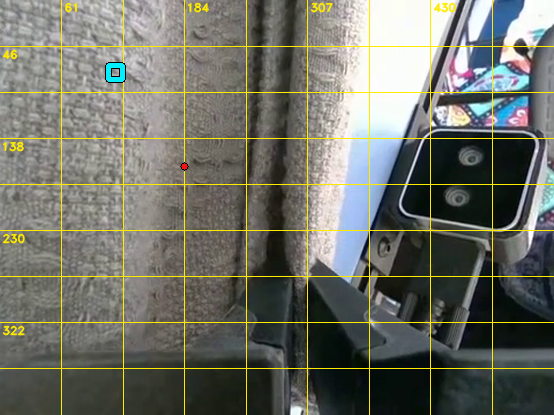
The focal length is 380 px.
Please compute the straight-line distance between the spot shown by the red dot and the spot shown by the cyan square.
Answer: 3.0 cm.
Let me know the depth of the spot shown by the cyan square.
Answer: 8.3 cm.
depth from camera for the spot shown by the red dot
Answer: 10.4 cm.
